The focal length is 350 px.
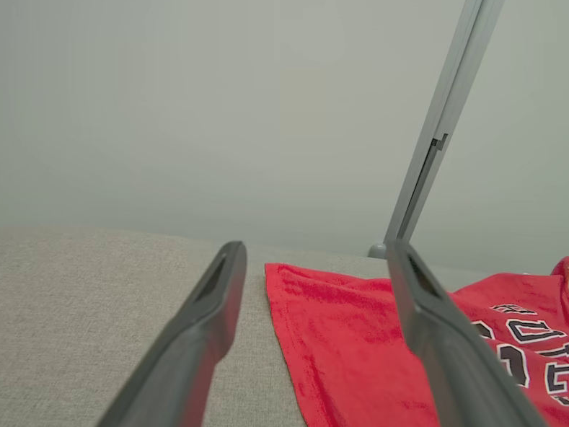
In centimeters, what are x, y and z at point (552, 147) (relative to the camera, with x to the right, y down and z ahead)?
(55.7, -14.0, 67.8)

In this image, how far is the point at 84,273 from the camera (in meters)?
0.361

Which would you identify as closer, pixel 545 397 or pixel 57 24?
pixel 545 397

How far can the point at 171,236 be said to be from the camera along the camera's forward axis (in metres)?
0.451

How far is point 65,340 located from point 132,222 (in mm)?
466

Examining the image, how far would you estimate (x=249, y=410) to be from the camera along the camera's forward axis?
0.242m

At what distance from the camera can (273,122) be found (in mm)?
646

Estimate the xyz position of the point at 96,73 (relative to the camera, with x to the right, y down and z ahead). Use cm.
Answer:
(-29.9, -22.4, 60.5)

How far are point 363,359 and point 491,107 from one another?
59.3 cm

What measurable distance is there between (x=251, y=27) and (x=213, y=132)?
0.605ft

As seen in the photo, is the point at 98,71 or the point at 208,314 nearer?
the point at 208,314

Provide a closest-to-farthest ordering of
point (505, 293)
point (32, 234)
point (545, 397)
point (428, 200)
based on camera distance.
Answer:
point (545, 397) < point (505, 293) < point (32, 234) < point (428, 200)

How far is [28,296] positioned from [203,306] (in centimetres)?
31.6

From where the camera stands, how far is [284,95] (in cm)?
62.5

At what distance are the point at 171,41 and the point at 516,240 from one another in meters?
0.824

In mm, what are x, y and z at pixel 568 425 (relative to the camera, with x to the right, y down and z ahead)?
(215, 162, 234)

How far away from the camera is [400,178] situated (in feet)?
2.297

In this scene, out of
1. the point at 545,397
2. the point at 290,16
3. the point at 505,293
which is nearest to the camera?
the point at 545,397

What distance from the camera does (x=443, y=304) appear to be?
0.075m

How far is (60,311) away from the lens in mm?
308

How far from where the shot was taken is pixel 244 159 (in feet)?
2.213

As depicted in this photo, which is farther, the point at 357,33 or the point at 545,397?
the point at 357,33

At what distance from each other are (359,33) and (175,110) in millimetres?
336
